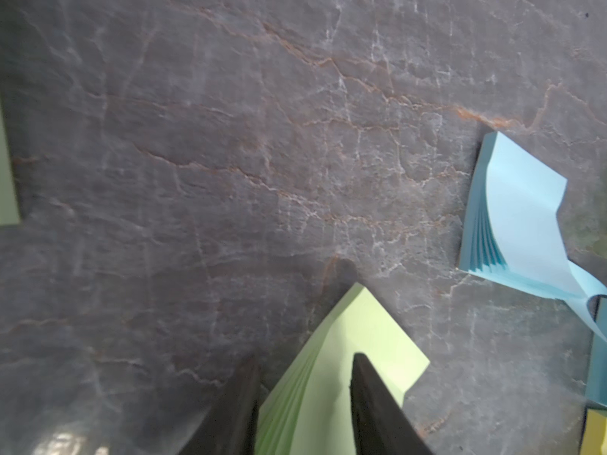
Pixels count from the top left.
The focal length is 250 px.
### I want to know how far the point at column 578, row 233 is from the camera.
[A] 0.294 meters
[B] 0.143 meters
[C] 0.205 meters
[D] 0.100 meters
[C] 0.205 meters

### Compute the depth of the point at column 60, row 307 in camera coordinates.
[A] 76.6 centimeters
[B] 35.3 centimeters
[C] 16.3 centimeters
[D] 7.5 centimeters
[D] 7.5 centimeters

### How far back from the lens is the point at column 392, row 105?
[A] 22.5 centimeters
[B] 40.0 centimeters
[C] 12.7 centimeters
[C] 12.7 centimeters

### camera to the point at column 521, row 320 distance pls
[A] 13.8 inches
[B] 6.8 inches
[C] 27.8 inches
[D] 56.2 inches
[B] 6.8 inches

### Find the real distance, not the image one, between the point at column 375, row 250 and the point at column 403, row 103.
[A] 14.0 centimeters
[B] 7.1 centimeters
[B] 7.1 centimeters

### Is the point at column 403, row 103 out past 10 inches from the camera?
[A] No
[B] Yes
[A] No

